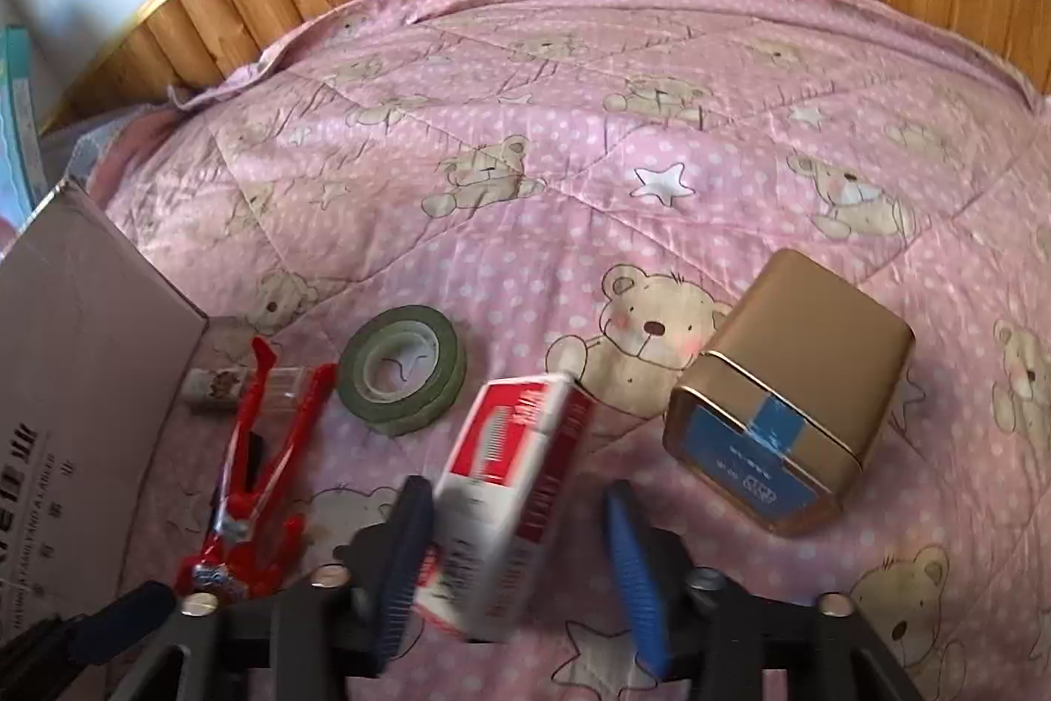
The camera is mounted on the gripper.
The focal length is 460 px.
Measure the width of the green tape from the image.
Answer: roughly 1.9 in
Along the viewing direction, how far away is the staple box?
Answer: roughly 4.0 in
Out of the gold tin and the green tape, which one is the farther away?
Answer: the green tape
